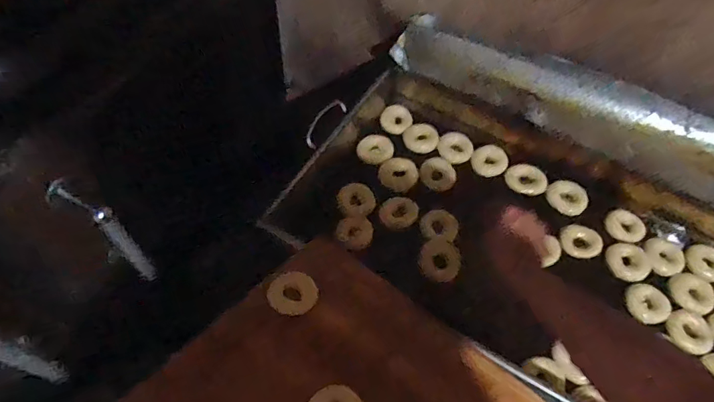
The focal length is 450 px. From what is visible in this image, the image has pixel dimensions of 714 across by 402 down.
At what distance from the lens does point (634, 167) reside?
920 millimetres

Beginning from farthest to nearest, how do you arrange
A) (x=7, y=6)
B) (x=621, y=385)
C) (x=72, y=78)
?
(x=72, y=78) > (x=7, y=6) > (x=621, y=385)

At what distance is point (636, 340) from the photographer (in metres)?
0.451

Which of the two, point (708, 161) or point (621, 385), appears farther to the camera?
point (708, 161)

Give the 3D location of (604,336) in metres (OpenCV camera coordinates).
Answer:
(0.258, 0.142, 0.474)

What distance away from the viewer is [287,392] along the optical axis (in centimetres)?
56.7

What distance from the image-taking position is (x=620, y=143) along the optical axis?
91.9 cm

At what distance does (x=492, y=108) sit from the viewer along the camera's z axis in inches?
38.14

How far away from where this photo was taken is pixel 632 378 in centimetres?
45.1

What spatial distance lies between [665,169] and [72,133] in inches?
41.48

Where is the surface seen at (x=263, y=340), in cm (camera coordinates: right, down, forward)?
(-12.4, 18.5, 60.5)

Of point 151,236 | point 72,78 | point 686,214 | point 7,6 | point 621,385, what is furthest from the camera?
point 686,214

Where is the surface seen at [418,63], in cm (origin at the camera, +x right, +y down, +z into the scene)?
(13.3, -29.6, 98.3)

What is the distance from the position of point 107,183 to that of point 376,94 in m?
0.581

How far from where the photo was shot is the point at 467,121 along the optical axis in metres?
1.011

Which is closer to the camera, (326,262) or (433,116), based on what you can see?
(326,262)

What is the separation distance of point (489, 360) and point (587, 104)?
0.570 meters

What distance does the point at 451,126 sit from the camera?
3.391ft

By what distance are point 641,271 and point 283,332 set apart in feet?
2.280

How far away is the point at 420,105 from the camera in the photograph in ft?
3.388

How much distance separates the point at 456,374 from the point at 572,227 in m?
0.459

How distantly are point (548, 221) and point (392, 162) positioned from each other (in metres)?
0.350

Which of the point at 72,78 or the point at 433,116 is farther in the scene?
the point at 433,116
